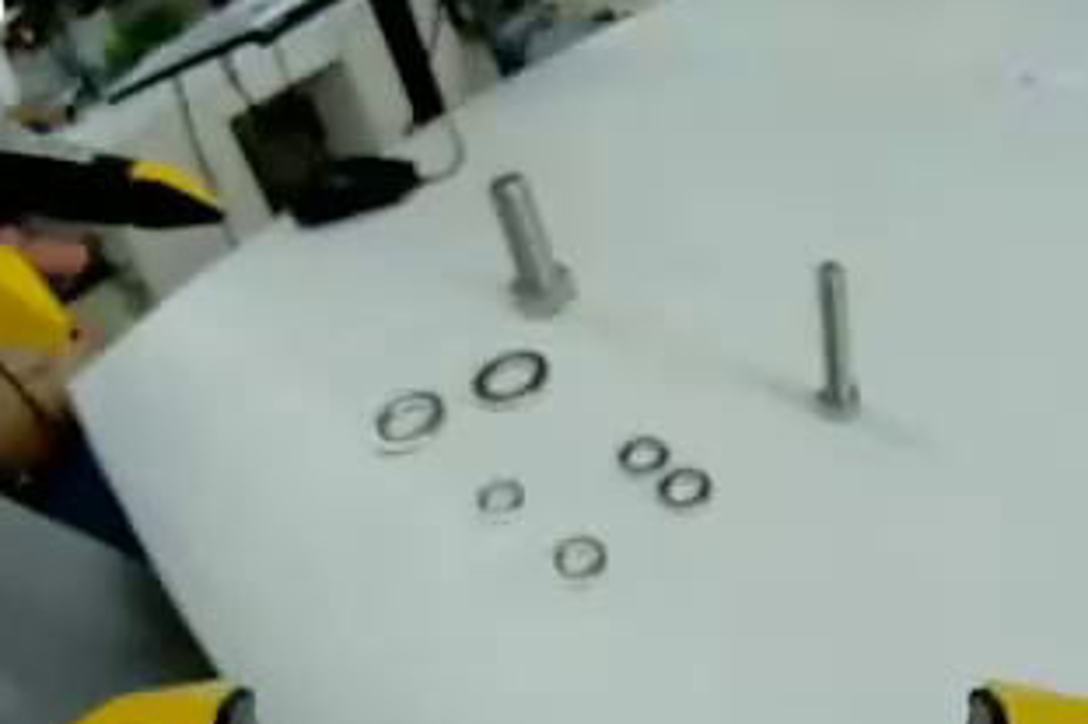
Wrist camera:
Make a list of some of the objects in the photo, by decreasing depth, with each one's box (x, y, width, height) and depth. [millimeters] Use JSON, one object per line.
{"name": "metal bolt", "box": [490, 171, 87, 147], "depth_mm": 357}
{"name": "metal washer", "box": [472, 350, 77, 59], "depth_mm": 331}
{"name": "metal bolt", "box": [815, 262, 46, 158], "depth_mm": 258}

